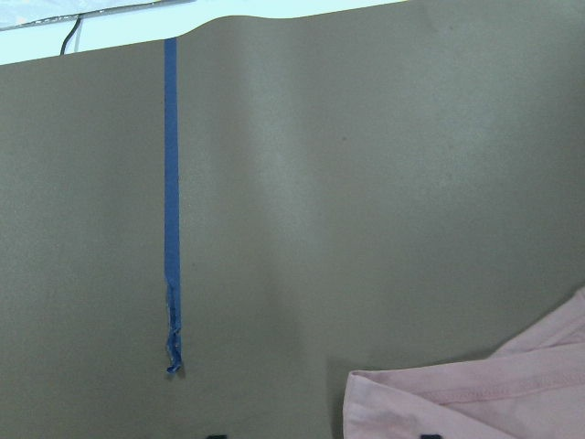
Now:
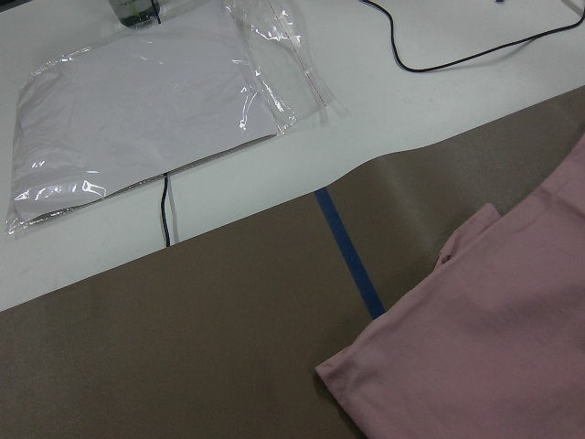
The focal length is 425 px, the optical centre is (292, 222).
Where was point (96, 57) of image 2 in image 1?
out of view
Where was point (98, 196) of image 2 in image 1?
out of view
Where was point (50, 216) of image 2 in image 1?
out of view
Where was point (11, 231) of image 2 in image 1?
out of view
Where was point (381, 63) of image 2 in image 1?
out of view
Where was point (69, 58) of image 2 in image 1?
out of view
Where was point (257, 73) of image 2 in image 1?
out of view
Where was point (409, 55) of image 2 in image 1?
out of view
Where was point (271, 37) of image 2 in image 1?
out of view
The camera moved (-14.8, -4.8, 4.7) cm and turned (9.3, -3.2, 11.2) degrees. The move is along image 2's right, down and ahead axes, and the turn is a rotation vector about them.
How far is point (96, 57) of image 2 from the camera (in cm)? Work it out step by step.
Match in image 1: out of view, so can't triangulate
Estimated depth ≈ 63.8 cm
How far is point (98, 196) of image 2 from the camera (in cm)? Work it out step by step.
Match in image 1: out of view, so can't triangulate
Estimated depth ≈ 50.8 cm
